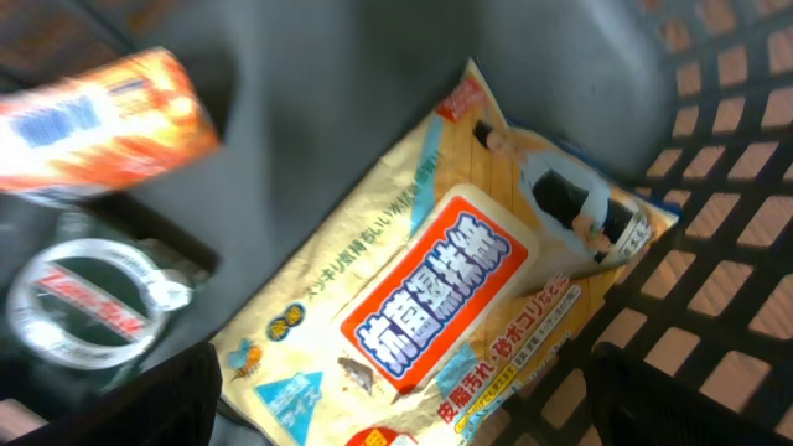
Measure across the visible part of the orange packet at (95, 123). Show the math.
Physical span ≈ 4.5 cm
Opposite edges: (80, 76), (116, 187)
Span in the image = √((116 - 80)² + (187 - 76)²) = 117 px
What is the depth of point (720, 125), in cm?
21.1
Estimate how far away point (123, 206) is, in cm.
18.6
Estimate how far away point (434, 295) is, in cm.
18.1
